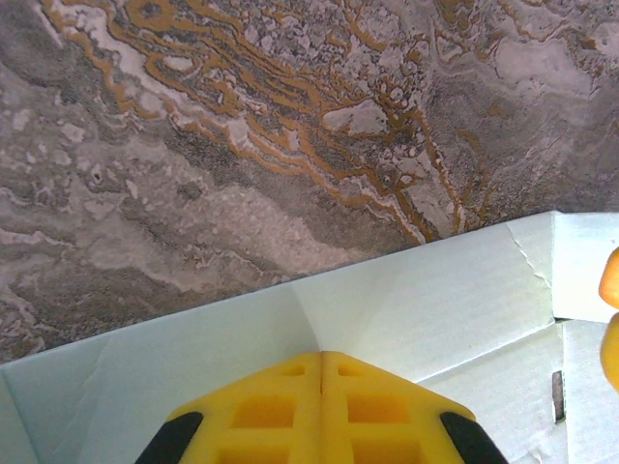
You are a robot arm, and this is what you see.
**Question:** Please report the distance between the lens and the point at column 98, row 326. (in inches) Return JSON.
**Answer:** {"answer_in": 3.1}

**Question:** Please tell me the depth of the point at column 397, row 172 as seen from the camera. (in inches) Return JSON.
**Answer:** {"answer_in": 3.8}

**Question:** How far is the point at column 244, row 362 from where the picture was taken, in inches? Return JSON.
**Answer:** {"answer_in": 3.5}

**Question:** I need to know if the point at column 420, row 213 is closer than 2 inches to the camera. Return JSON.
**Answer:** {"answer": false}

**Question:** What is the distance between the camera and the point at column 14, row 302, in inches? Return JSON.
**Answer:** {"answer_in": 2.8}

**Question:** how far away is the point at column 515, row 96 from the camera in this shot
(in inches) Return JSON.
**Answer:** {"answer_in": 4.2}

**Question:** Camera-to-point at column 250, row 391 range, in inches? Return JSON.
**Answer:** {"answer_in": 2.8}

